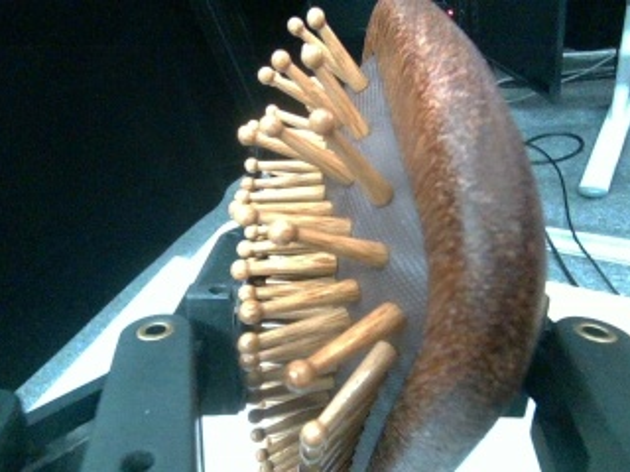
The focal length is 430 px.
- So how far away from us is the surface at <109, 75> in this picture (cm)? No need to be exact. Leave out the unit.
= 108
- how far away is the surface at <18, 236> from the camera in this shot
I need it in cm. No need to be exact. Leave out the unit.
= 98
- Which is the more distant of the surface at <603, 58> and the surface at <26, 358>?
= surface at <603, 58>
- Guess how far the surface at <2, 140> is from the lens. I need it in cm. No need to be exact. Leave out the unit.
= 92
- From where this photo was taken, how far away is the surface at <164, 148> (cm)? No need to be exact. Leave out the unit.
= 124
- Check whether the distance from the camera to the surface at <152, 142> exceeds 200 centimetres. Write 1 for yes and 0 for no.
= 0
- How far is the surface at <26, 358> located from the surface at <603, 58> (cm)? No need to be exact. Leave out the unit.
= 214
